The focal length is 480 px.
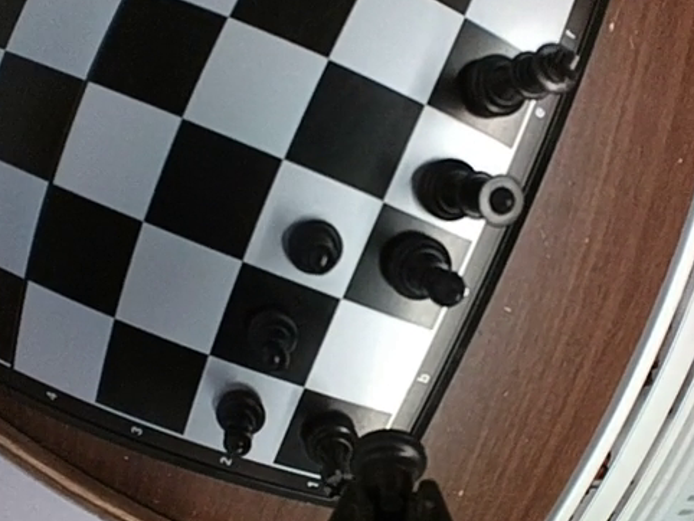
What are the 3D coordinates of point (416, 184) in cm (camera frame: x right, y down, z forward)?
(2.1, -2.2, 14.1)

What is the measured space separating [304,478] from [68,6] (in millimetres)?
170

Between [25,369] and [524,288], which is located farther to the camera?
[524,288]

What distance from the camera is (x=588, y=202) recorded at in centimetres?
17.0

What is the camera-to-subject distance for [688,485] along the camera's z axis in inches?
8.43

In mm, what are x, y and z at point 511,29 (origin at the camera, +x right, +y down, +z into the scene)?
(51, -73, 135)

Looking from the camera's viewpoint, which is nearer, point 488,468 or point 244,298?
point 244,298

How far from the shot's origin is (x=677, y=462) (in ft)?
0.679

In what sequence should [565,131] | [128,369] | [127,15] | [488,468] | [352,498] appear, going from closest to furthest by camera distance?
[352,498] → [127,15] → [128,369] → [565,131] → [488,468]

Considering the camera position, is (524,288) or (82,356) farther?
(524,288)

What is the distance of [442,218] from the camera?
5.44 inches

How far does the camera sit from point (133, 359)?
140mm

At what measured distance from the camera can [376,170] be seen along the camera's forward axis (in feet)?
0.455

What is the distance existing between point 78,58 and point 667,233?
23.1cm

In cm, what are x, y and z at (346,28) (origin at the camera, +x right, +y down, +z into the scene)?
(-0.1, -6.7, 12.9)

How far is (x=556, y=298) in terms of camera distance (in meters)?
0.176

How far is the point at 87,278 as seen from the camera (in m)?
0.133

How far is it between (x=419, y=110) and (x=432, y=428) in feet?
0.387

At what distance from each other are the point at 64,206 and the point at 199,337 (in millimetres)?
57

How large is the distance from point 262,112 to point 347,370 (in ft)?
0.269

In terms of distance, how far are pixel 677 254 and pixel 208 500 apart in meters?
0.227

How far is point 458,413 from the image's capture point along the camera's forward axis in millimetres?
180

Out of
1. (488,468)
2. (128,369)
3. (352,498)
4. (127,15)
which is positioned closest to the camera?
(352,498)
